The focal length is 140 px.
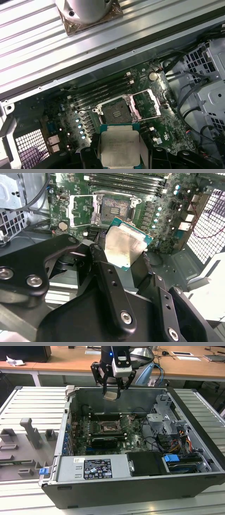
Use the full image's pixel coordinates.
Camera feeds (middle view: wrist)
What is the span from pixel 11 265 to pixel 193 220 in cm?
31.5

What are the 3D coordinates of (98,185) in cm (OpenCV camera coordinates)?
(-2.7, -14.0, 27.3)

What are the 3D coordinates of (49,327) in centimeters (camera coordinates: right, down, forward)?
(-2.3, 2.6, 5.2)

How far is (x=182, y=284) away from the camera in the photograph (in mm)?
252

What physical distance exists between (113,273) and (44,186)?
0.813 feet

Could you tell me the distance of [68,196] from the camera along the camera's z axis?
0.29 m

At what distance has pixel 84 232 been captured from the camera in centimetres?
32.0

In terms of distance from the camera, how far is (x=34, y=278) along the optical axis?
62mm

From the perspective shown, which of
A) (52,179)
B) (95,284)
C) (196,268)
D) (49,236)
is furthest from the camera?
(49,236)

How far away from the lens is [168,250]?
35.8cm

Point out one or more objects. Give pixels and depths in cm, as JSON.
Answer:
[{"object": "cpu cover", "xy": [82, 210], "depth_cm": 30.3}]

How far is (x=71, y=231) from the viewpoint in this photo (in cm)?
33.4

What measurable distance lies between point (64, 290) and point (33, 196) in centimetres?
21.9

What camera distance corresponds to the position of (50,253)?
81 millimetres

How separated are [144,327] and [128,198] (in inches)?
10.46

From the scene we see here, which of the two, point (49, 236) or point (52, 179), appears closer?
point (52, 179)

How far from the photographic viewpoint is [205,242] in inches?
9.71

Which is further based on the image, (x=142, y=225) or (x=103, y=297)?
(x=142, y=225)
